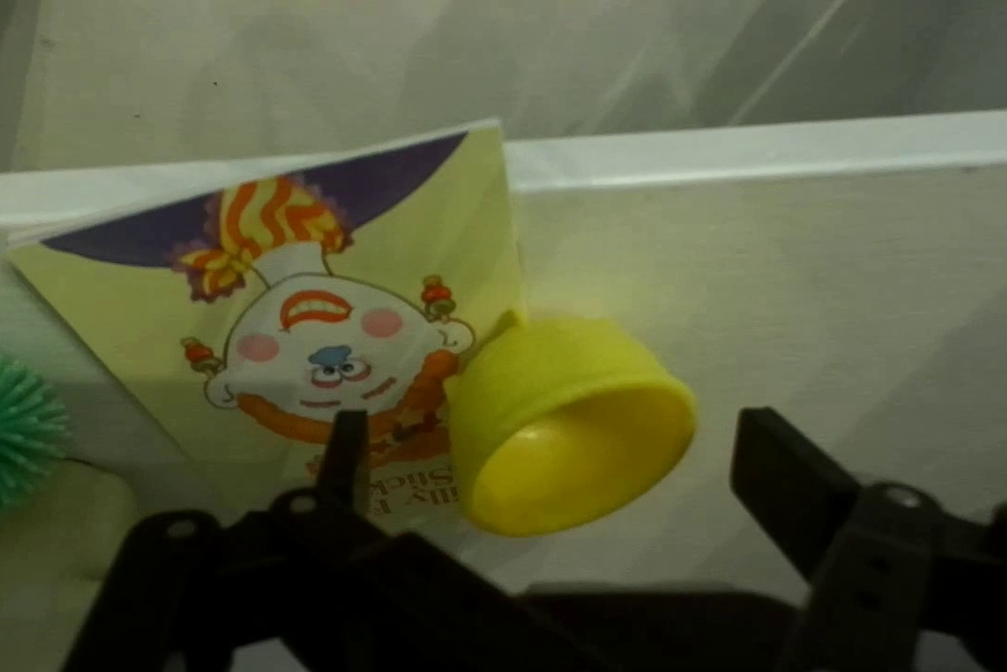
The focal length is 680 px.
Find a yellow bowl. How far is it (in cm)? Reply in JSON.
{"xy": [570, 477], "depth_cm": 17.5}
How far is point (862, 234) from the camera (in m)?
0.165
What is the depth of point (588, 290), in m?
0.169
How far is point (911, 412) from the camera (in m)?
0.224
